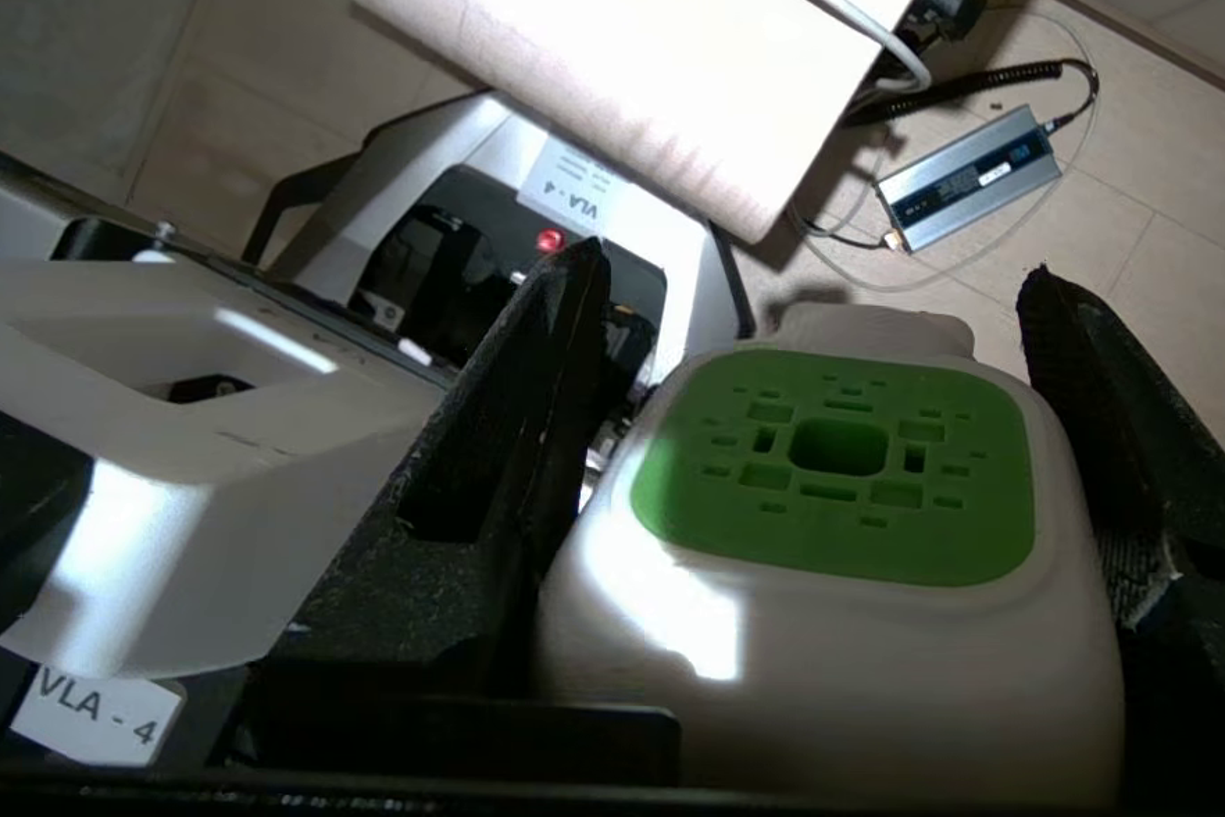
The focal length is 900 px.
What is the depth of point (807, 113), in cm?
42.4
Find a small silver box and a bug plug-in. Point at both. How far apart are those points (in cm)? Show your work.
Small silver box: pixel (967, 175), depth ≈ 111.6 cm
Bug plug-in: pixel (836, 553), depth ≈ 8.3 cm
Gap across the image ≈ 34.1 cm
Depth gap = 111.6 − 8.3 = 103.3 cm
Distance = √(gap across the image² + depth gap²) = √(34.1² + 103.3²) = 108.8 cm
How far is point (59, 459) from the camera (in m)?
0.219
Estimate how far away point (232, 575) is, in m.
0.255
